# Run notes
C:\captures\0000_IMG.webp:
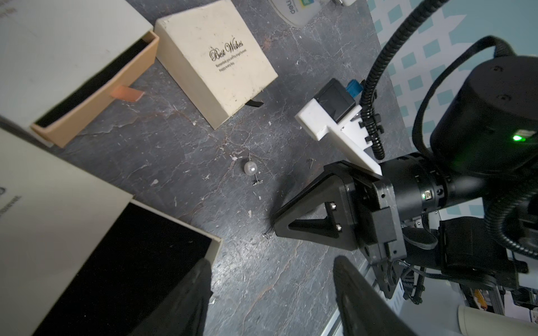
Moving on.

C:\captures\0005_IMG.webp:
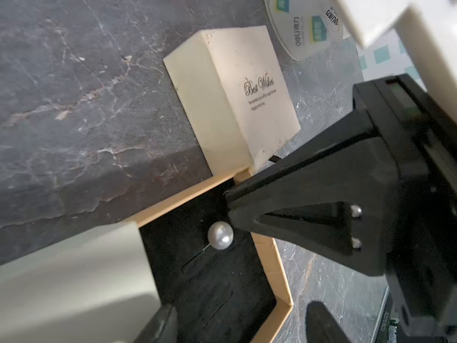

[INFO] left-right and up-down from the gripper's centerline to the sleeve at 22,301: 6 centimeters left and 3 centimeters up
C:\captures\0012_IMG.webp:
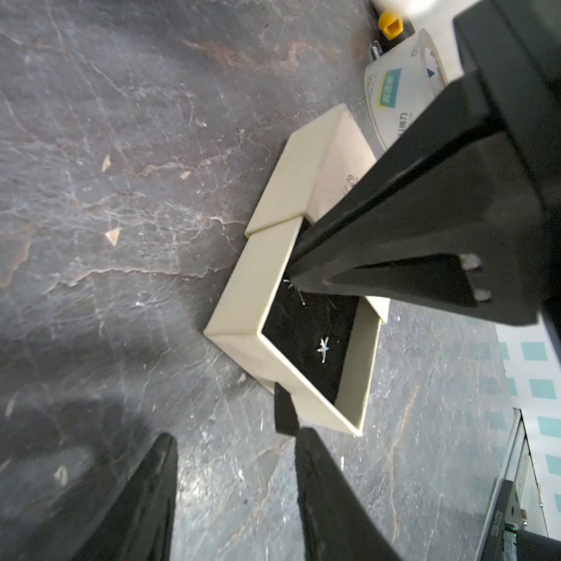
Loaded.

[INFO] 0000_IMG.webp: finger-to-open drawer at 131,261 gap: 9 centimeters
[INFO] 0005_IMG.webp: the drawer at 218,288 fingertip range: 4 centimeters
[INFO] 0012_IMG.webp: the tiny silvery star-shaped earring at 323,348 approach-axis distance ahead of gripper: 6 centimeters
